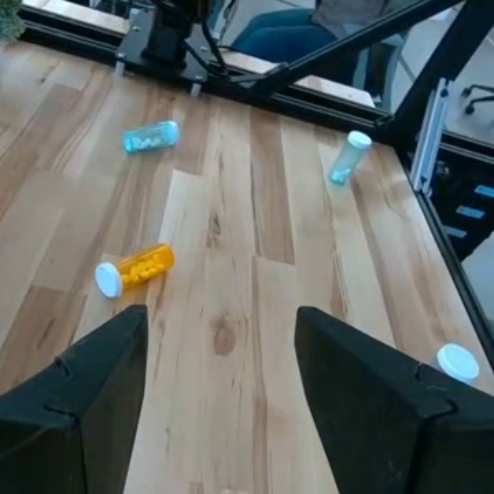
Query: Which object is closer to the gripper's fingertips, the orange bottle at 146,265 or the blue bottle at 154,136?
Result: the orange bottle
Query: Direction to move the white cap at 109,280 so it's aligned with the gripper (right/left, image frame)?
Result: right
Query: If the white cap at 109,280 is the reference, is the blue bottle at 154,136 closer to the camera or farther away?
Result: farther
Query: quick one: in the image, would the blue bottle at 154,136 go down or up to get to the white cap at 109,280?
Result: down
